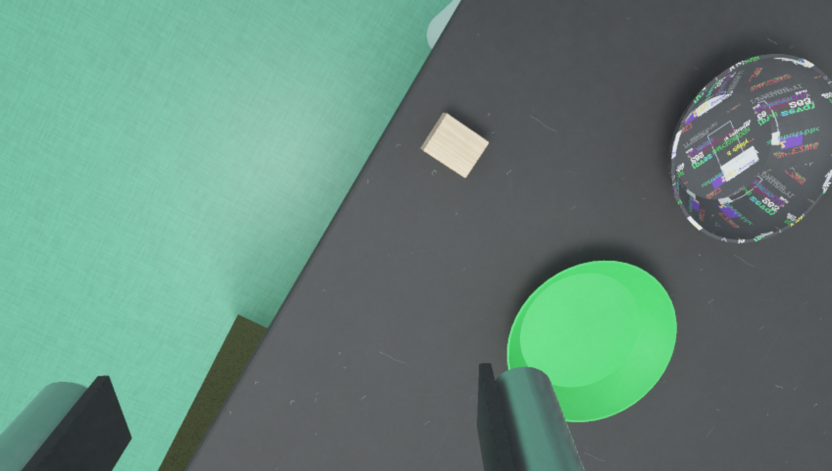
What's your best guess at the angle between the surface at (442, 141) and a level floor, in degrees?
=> 0°
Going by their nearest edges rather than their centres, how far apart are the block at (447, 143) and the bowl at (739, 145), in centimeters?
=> 12.7 centimetres
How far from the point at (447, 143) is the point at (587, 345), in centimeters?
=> 21.2 centimetres
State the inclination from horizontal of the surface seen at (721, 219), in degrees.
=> 54°
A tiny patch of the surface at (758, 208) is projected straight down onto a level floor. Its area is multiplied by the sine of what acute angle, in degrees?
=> 36°
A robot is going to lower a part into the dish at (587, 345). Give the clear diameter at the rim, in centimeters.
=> 13.8 centimetres
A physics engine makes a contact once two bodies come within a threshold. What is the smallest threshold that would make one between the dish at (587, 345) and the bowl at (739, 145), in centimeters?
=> 4.8 centimetres
